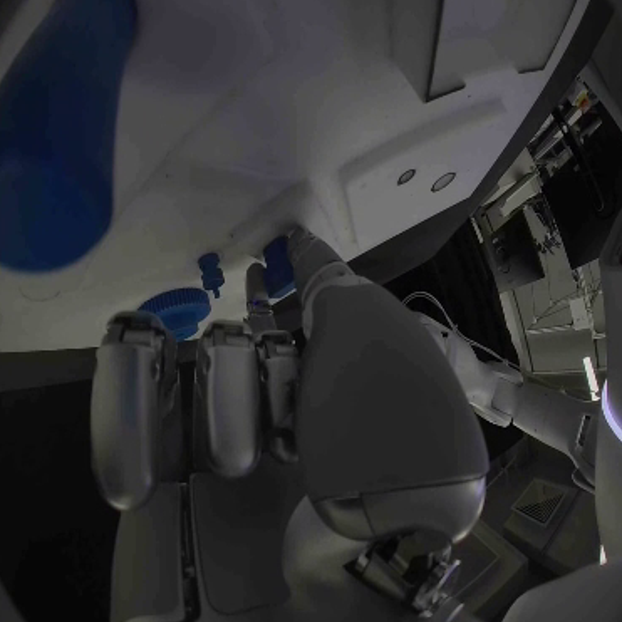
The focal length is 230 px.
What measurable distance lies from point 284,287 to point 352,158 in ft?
0.227

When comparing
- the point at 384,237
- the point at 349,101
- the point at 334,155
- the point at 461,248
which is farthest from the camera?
the point at 461,248

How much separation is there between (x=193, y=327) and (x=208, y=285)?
59 millimetres

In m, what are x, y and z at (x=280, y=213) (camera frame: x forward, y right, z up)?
(0.117, -0.016, 0.042)

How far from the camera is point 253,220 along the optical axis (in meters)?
0.116

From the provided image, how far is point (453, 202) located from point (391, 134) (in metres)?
0.175

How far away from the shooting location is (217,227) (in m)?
0.110

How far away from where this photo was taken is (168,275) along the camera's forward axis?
123mm

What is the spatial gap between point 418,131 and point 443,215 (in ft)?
0.692

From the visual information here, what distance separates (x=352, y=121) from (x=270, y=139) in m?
0.037

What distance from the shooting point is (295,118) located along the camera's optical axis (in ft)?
0.239

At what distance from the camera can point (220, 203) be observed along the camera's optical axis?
0.315 ft

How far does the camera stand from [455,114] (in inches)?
3.59

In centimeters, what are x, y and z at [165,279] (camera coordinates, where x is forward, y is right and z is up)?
(12.4, -9.2, 1.6)

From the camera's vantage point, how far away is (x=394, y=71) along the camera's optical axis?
2.57 inches

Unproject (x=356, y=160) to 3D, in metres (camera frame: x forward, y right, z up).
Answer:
(0.107, 0.024, 0.064)

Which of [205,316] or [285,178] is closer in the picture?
[285,178]

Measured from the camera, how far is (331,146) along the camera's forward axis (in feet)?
0.306

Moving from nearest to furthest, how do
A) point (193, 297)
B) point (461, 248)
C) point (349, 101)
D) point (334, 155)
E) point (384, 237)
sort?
1. point (349, 101)
2. point (334, 155)
3. point (193, 297)
4. point (384, 237)
5. point (461, 248)

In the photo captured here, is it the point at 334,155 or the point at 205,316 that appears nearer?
the point at 334,155

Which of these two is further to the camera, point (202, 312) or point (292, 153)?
point (202, 312)

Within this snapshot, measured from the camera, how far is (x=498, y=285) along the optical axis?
119.4cm

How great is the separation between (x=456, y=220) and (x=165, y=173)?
0.409 metres
